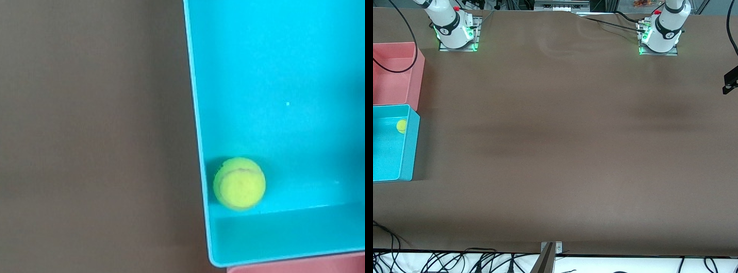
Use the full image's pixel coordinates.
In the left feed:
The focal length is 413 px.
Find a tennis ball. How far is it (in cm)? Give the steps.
Position in the image: (239, 183)
Edge pixels: (239, 157), (239, 210)
Span in the image = 210 - 157 = 53 px
Actual span ≈ 6.5 cm
Depth = focal length * actual span / span in the image = 413 * 6.5 / 53 = 50.7 cm
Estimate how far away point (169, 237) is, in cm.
57.4
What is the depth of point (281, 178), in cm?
55.3
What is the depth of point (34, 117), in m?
0.507
